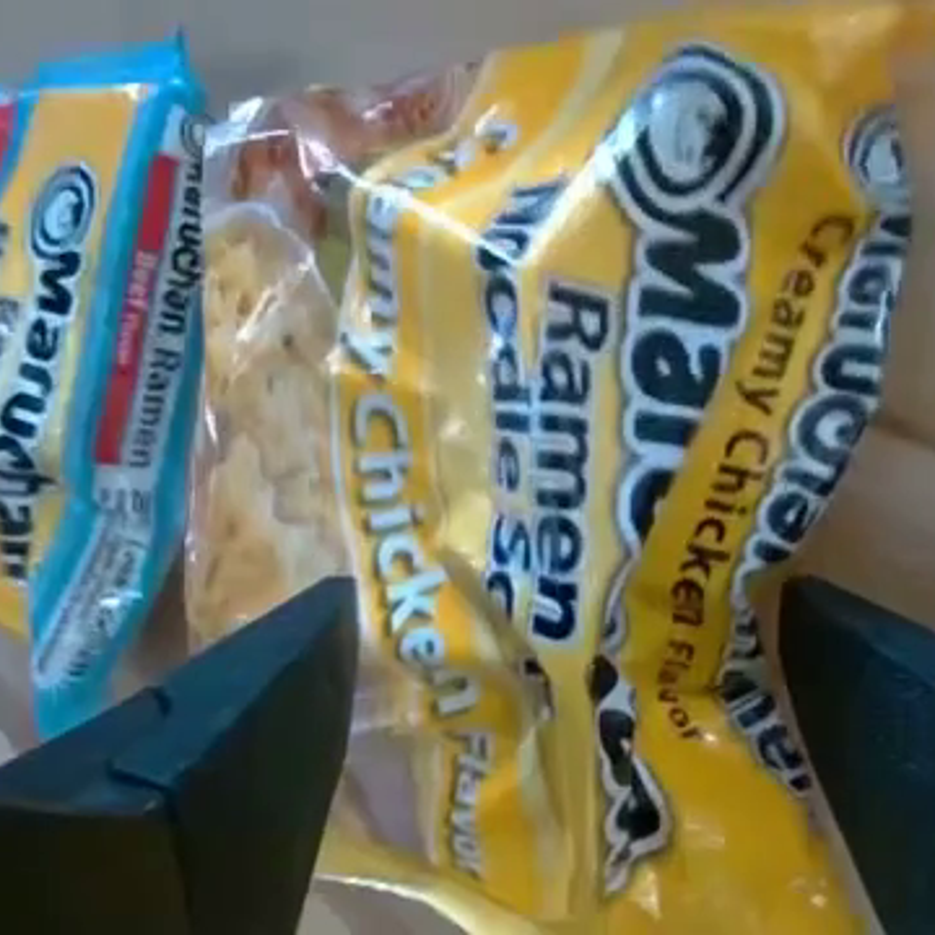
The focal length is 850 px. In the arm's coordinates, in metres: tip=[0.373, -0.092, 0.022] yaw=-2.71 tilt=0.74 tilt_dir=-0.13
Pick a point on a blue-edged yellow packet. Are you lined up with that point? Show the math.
Blue-edged yellow packet: at (37, 390)
Where the gripper would land if lowered straight down: (571, 611)
Gap right in the image: about -0.122 m
Gap up in the image: about 0.035 m
Image right, in the arm's axes = (cos(yaw), sin(yaw)) = (cos(-2.71), sin(-2.71)) = (-0.908, -0.418)
Image up, in the arm's axes = (-sin(yaw), cos(yaw)) = (0.418, -0.908)
Move = gap right * image right + gap up * image up = -0.122 * (-0.908, -0.418) + 0.035 * (0.418, -0.908) = (0.125, 0.019) m
New position = tip + move = (0.373, -0.092) + (0.125, 0.019) = (0.498, -0.073) m
Distance to move = sqrt(0.125^2 + 0.019^2) = 0.126 m
Lined up (within 0.02 m)? 0.126 >= 0.02, so no
